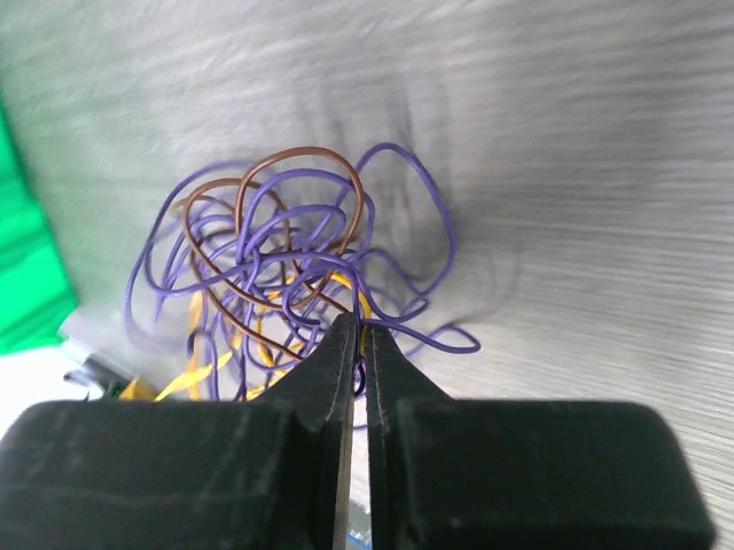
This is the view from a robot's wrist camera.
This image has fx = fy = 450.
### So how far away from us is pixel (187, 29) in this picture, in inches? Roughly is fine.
It's about 6 in away.

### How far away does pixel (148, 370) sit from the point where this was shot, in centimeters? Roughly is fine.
About 43 cm.

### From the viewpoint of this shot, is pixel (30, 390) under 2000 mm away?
Yep

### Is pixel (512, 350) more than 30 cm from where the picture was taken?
Nope

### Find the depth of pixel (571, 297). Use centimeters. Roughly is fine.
The depth is 12 cm.

